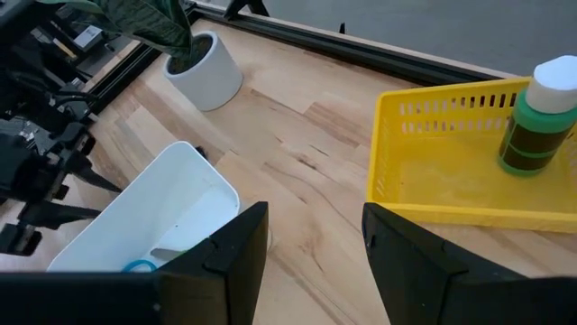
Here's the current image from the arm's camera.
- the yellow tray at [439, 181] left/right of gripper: Right
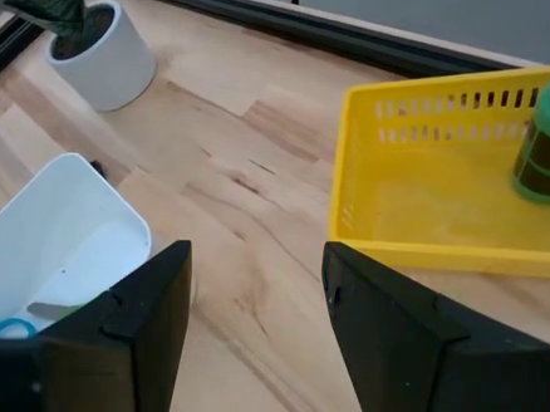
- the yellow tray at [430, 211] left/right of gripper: Right
